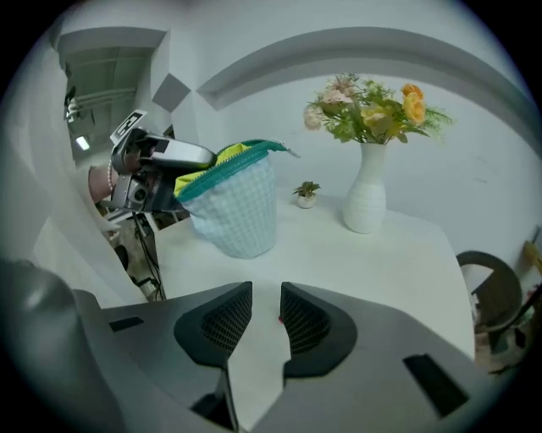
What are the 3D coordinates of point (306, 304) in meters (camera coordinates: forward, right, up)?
(0.074, 0.025, -0.055)

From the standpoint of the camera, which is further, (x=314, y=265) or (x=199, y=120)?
(x=199, y=120)

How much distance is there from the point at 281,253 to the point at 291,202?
0.899 ft

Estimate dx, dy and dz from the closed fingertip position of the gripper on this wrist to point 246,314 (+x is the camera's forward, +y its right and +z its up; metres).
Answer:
(-0.012, -0.012, -0.026)

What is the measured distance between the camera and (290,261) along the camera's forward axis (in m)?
0.232

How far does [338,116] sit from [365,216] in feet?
0.715

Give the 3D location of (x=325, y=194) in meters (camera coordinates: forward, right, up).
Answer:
(0.664, 0.313, 0.144)

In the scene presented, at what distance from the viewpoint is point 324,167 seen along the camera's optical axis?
0.598 m

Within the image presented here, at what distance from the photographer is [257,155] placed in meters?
0.137

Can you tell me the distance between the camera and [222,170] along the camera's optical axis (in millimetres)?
126

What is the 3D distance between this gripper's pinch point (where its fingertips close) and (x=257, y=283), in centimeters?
10.4

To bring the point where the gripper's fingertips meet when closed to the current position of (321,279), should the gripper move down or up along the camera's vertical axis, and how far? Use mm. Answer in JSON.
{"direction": "down", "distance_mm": 42}

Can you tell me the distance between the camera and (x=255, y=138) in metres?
0.700

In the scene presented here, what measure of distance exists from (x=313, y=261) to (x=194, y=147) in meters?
0.254

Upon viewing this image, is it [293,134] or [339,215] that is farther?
[293,134]

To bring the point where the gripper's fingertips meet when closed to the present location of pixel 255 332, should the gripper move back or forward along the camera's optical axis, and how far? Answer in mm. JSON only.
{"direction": "forward", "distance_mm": 23}

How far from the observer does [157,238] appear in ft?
1.139

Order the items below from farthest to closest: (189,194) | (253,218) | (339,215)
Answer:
(339,215)
(253,218)
(189,194)

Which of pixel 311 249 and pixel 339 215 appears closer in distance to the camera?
pixel 311 249

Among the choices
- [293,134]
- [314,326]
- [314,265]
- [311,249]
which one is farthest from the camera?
[293,134]

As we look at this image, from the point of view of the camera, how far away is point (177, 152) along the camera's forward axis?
0.118 m

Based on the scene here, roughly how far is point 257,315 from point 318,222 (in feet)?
0.898

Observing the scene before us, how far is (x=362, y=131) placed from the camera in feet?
0.614

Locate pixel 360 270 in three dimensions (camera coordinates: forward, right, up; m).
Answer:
(0.189, 0.161, -0.087)

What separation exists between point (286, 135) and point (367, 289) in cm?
72.9

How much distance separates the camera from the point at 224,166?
124mm

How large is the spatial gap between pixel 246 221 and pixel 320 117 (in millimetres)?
237
